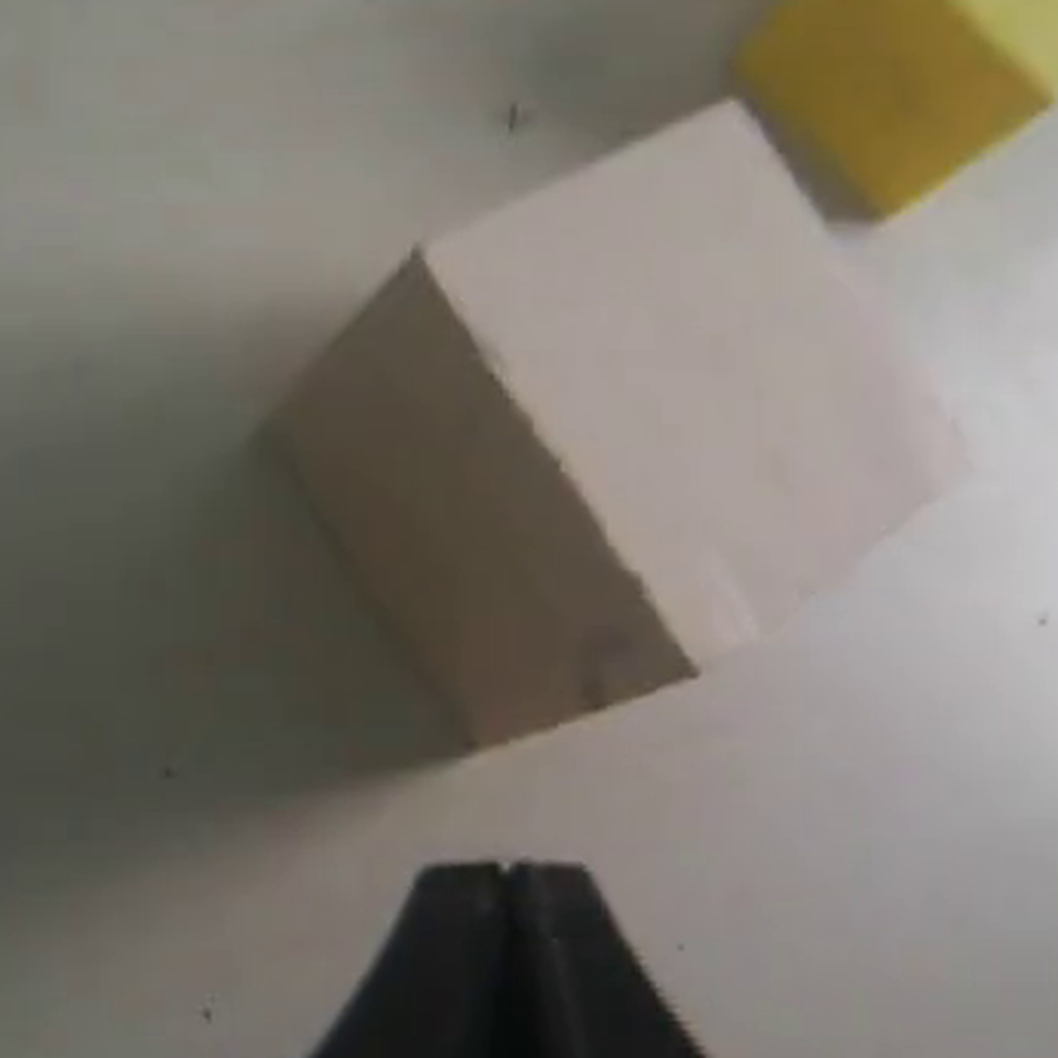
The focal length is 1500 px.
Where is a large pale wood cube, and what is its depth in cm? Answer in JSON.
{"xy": [621, 421], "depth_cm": 20.6}
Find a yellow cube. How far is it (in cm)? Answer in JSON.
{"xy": [943, 23], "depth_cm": 31.4}
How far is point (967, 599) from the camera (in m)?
0.360
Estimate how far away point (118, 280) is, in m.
0.286
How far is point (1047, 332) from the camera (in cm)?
39.9
